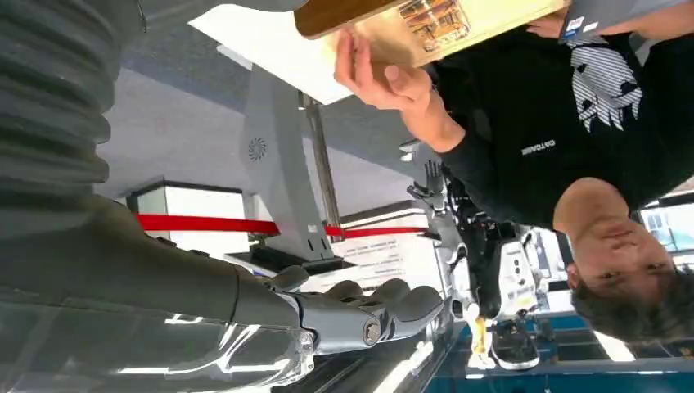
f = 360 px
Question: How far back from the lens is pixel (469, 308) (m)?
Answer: Roughly 1.744 m.

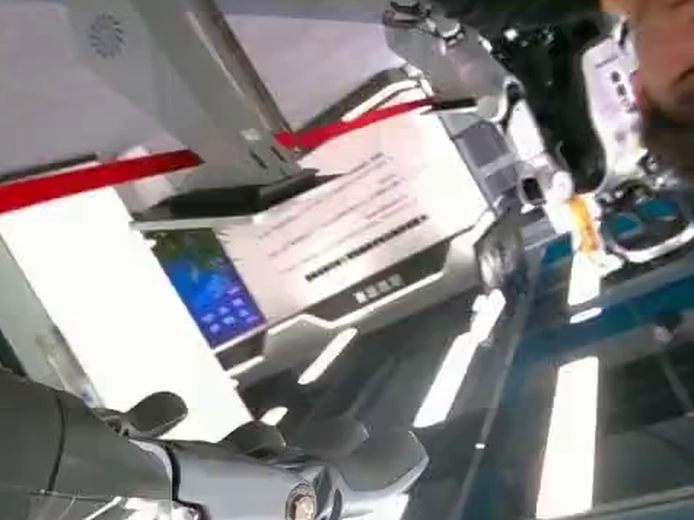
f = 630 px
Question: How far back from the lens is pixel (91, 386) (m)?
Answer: Roughly 3.044 m.

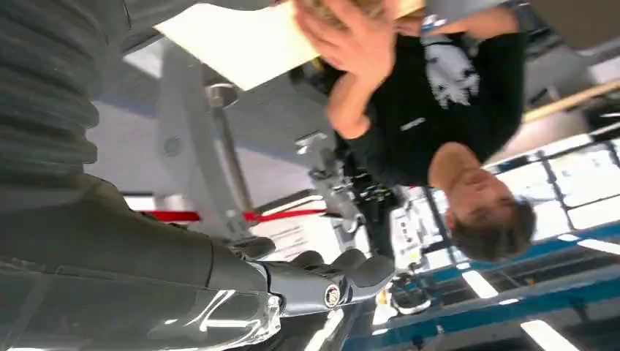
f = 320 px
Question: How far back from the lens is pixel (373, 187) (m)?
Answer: Roughly 2.042 m.

